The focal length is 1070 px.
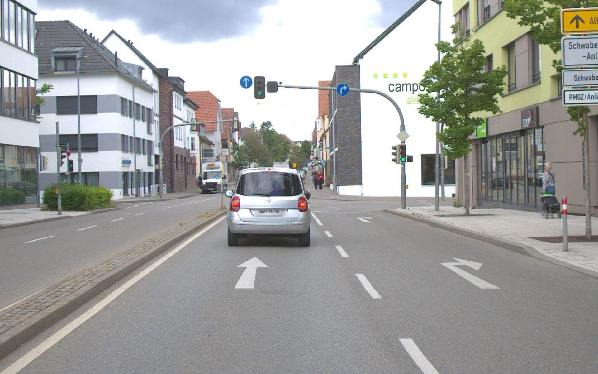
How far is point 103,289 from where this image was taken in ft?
41.8

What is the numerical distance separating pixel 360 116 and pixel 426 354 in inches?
2748

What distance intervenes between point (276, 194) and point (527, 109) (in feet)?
67.3

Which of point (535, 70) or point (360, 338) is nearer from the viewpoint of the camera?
point (360, 338)

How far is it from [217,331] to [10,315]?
2.44 meters

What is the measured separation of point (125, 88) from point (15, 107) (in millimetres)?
24953

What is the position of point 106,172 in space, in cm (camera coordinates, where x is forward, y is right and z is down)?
(7752, -1381, -77)

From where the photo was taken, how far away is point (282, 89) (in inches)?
1919

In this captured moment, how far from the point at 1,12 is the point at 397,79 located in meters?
34.6

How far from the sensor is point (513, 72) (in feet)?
136

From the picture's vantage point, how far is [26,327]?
9.62m

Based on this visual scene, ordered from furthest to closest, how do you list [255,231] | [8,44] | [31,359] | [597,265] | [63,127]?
[63,127], [8,44], [255,231], [597,265], [31,359]

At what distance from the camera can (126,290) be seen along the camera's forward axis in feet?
44.8

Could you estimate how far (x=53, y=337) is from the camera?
32.0 ft

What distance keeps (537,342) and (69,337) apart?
431cm

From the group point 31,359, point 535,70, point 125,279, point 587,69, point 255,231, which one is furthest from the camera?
point 535,70

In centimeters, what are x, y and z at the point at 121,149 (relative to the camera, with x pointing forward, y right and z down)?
(7749, -1279, -244)

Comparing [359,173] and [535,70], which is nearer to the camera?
[535,70]

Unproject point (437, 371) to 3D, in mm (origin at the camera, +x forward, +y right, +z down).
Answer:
(8293, 1092, 1452)

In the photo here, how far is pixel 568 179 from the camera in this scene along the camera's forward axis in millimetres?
32751

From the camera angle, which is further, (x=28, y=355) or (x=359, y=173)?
(x=359, y=173)

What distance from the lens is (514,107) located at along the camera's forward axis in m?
41.0

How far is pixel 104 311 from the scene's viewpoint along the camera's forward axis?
11.7 m
